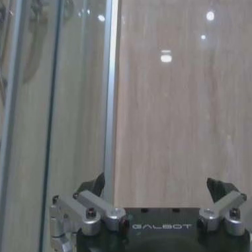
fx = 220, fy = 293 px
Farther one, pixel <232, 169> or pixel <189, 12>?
Pixel <189, 12>
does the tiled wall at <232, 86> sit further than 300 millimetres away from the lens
Yes
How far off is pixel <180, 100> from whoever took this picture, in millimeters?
606 millimetres
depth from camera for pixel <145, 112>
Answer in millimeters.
612 millimetres
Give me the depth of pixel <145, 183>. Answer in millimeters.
573 millimetres
